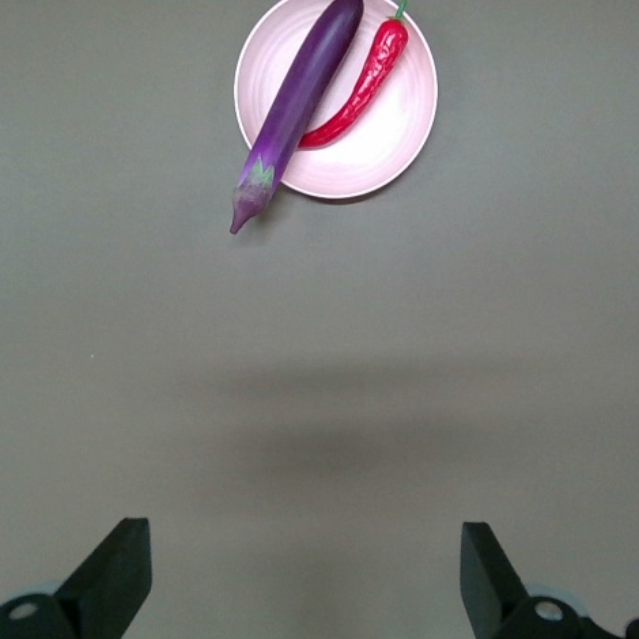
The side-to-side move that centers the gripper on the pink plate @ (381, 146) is 2.0 inches to the right.
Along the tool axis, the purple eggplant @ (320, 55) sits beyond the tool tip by 13.5 inches.
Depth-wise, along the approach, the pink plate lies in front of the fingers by 15.2 inches.
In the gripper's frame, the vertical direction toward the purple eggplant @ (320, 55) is up.
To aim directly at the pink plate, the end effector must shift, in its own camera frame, up.
